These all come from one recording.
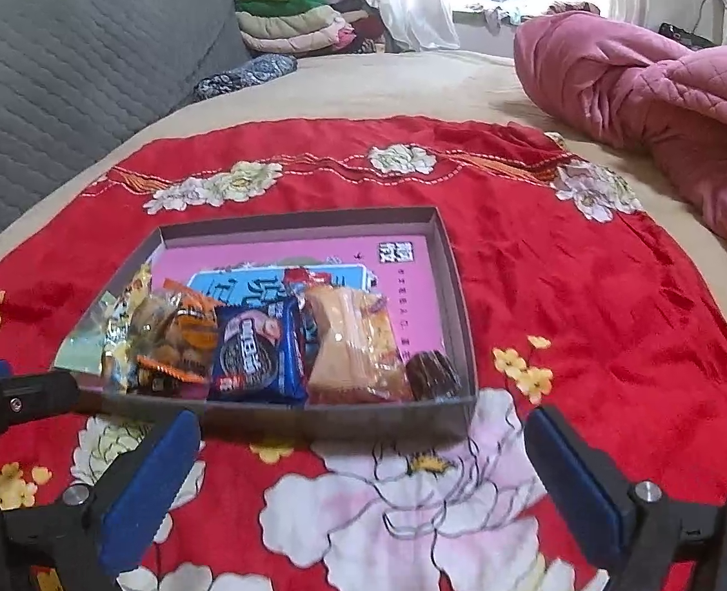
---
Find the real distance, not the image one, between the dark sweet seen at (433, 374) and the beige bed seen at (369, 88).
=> approx 0.941 m
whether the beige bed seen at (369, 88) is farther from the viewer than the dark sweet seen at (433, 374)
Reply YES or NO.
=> YES.
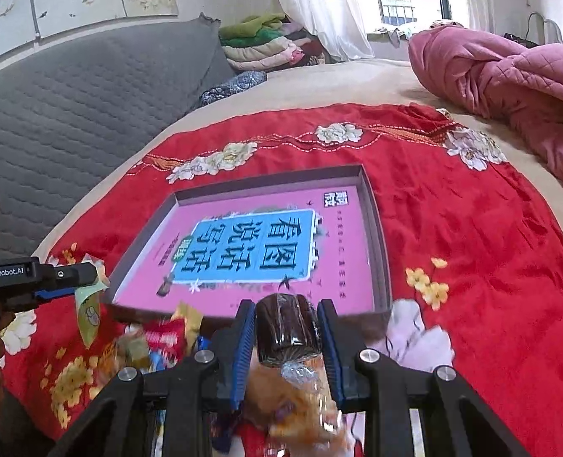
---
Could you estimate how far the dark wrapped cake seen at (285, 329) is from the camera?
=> Roughly 0.097 m from the viewpoint.
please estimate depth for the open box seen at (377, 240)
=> Roughly 0.230 m from the viewpoint.
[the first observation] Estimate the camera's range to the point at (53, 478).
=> Close to 0.187 m.
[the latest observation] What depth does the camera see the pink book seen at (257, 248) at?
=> 0.286 m, roughly.
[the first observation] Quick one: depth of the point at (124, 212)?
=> 0.482 m or so.
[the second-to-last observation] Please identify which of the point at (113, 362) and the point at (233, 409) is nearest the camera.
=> The point at (233, 409) is the nearer one.
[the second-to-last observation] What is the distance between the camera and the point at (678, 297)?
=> Close to 0.278 m.
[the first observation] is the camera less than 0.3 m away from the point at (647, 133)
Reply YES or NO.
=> NO.
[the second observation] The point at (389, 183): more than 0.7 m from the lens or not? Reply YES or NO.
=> NO.
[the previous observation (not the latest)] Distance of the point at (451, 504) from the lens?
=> Maybe 0.180 m.
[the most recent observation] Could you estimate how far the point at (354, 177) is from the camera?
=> About 0.337 m from the camera.
